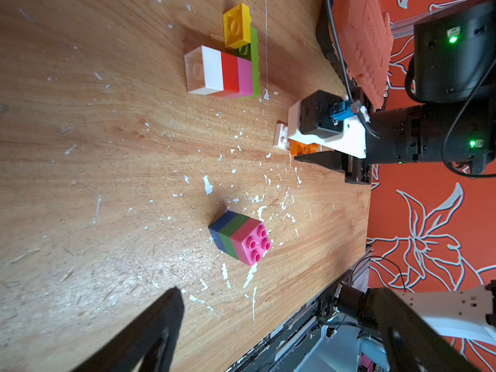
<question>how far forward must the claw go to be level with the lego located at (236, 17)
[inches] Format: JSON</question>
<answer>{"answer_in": 7.8}</answer>
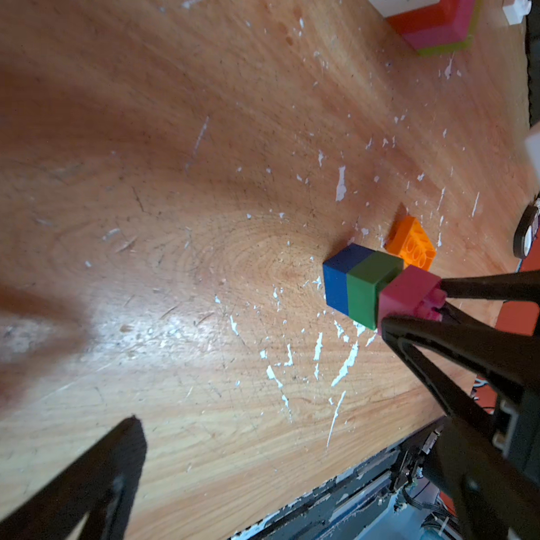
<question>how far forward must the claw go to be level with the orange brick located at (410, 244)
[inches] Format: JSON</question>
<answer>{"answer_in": 6.2}</answer>
